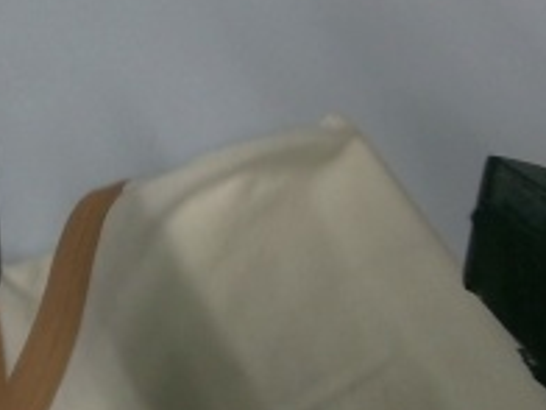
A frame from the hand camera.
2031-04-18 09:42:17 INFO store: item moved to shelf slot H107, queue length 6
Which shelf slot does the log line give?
H107
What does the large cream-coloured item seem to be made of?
It seems to be made of fabric, perhaps canvas.
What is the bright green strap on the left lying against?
The strap is brown, not green; it lies against cream fabric.
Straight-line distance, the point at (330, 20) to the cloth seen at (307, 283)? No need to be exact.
78 mm
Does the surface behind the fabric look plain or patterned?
Plain, with no clear pattern.
